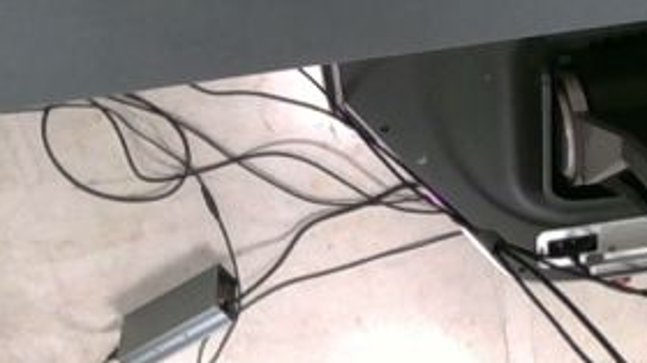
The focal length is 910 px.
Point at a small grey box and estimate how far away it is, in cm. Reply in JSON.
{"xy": [176, 320], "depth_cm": 156.8}
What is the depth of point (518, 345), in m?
1.732
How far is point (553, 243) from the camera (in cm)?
118.4
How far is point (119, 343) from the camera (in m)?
1.629
